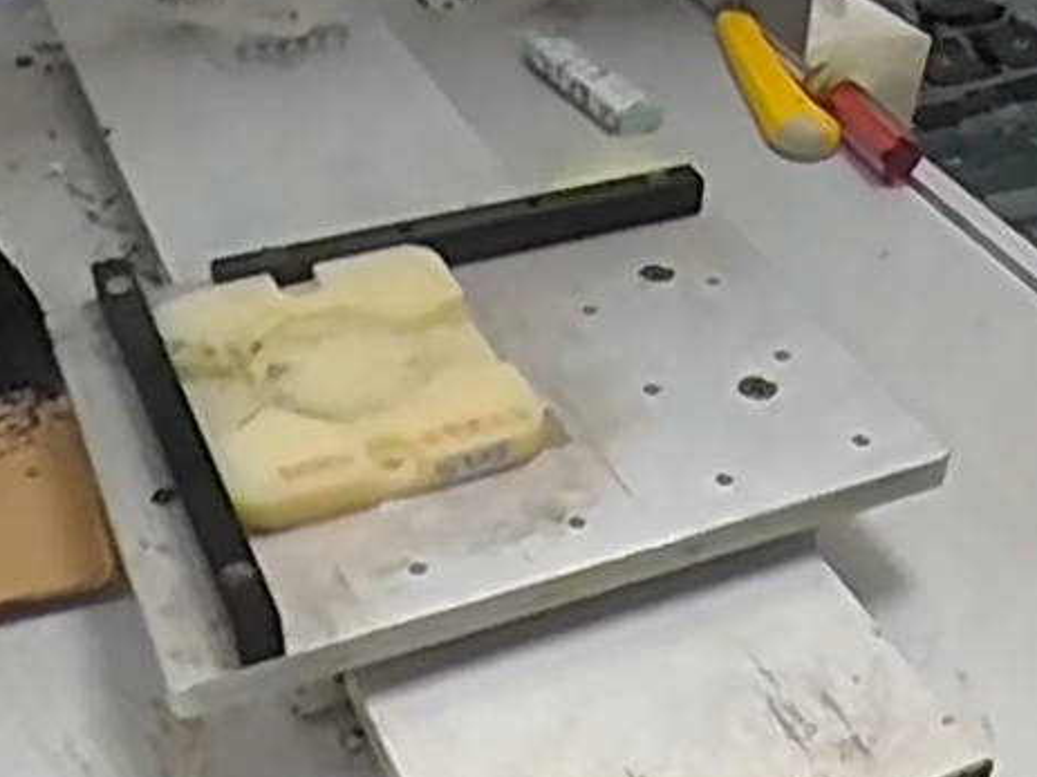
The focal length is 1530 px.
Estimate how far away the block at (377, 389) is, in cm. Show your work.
Edges: (217, 470), (527, 381)
True size ~ 8.3 cm
Size in pixels = sqrt((527 - 217)**2 + (470 - 381)**2) = 323 px
Distance from the camera = focal length * true size / size in pixels = 1530 * 8.3 / 323 = 39.3 cm
